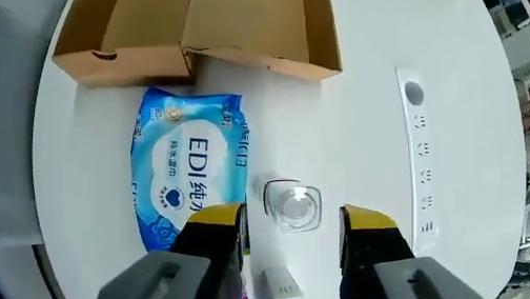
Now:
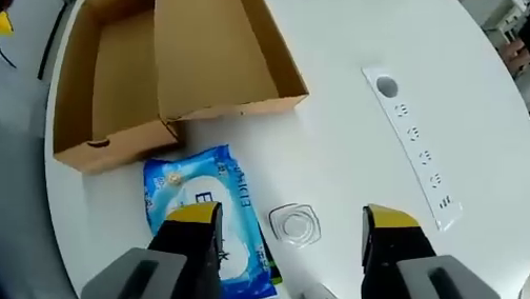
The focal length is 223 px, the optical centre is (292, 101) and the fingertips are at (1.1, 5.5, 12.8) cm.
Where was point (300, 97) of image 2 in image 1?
[332, 71]
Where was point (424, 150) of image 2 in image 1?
[427, 168]
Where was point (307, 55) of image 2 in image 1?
[348, 33]
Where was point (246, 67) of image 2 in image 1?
[284, 24]
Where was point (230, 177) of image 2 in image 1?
[233, 130]
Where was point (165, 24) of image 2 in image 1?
out of view
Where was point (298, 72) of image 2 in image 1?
[337, 45]
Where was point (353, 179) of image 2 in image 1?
[354, 174]
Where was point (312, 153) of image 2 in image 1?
[324, 133]
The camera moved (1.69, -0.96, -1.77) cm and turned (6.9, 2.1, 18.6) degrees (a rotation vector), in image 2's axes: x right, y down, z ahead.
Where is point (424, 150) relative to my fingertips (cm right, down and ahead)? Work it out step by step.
In image 1: (427, 168)
Lens distortion: too large to triangulate
Estimated depth ≈ 30.0 cm
Right of the camera ≈ 20.8 cm
Down from the camera ≈ 7.6 cm
Offset = (right, down, depth) − fingertips = (20.8, 7.6, 30.0) − (1.1, 5.5, 12.8) = (19.7, 2.1, 17.2) cm
Between the fingers? no
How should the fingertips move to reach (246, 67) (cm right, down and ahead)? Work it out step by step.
In image 1: (284, 24)
Lens distortion: small
Without the rotation = (284, 24) rotated by (-6.9, -2.1, -18.6) degrees = (257, 60)
Shift in x = 257 − 246 = 11 px
Pixels from centre = 257 − 292 = -35 px
Depth = (focal length × move right − pixels from centre × move ahead) ÷ shift = (223 × 1.69 − (-35) × (-1.77)) ÷ 11 = (376.87 − 61.95) ÷ 11 = 314.92 ÷ 11 = 28.6 cm
Right of the camera = (x − centre x) × depth ÷ focal length = (246 − 292) × 28.6 ÷ 223 = -5.9 cm
Down from the camera = (y − centre y) × depth ÷ focal length = (67 − 101) × 28.6 ÷ 223 = -4.4 cm
Offset = (right, down, depth) − fingertips = (-5.9, -4.4, 28.6) − (1.1, 5.5, 12.8) = (-7.0, -9.9, 15.8) cm
Between the fingers? no
